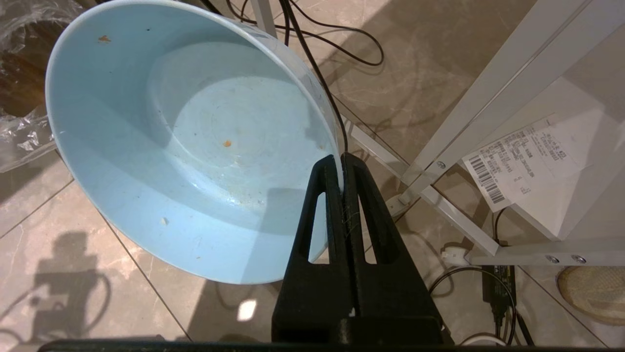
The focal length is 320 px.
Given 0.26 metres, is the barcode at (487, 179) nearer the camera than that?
No.
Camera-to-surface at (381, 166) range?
0.727 metres.
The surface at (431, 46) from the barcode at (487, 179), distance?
0.535 metres.
